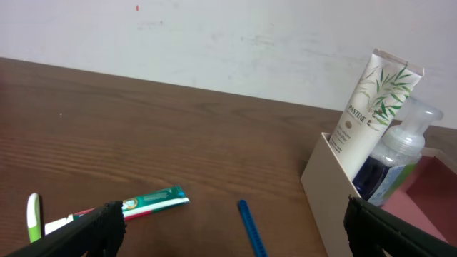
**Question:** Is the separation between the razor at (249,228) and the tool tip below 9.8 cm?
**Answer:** Nope.

